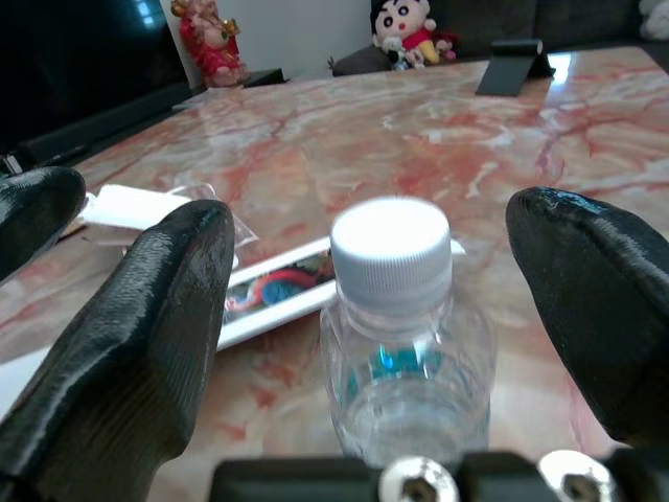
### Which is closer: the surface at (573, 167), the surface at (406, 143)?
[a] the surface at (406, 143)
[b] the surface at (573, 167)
b

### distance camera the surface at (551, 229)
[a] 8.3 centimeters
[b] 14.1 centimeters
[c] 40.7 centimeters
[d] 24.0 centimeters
a

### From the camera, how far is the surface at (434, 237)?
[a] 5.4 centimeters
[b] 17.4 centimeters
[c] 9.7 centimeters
c

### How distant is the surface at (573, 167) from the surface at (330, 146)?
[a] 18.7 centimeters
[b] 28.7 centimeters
b

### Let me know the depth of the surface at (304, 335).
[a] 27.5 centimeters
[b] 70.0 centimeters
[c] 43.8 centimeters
a

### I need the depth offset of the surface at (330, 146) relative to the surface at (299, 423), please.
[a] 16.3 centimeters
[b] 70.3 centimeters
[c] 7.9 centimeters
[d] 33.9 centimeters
d

